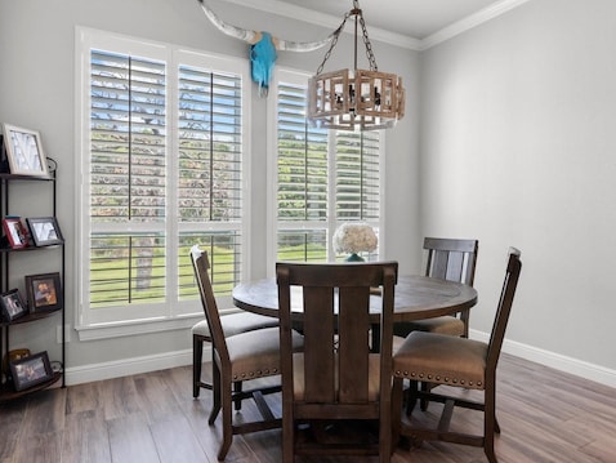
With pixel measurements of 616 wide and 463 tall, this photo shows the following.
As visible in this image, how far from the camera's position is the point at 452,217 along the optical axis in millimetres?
4269

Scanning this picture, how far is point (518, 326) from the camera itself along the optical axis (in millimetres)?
3644

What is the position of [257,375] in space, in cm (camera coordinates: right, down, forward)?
(-23, 66, 214)

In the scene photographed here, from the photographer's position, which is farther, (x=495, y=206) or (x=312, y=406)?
(x=495, y=206)

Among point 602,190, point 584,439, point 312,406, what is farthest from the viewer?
point 602,190

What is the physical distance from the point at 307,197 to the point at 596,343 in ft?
8.04

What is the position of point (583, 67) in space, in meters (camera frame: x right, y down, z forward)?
(1.95, -1.16, 3.13)

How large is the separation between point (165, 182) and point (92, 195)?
485mm

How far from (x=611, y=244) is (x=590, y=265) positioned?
0.21 m

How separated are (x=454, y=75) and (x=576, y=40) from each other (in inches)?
47.8

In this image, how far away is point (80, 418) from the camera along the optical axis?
2.69 m

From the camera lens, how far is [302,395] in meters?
1.86

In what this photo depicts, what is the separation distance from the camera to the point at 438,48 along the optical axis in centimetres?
442

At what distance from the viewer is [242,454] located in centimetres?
223

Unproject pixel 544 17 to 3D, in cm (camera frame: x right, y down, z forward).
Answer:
(181, -164, 340)

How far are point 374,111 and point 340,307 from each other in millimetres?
1118

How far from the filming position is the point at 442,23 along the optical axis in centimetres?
418

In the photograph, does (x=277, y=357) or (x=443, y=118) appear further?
(x=443, y=118)

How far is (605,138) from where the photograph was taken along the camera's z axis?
300cm

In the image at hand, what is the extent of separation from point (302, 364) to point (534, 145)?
263 cm

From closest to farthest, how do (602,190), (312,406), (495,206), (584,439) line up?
(312,406) < (584,439) < (602,190) < (495,206)

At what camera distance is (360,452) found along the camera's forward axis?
1.93 meters

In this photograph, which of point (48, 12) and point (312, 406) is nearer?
point (312, 406)
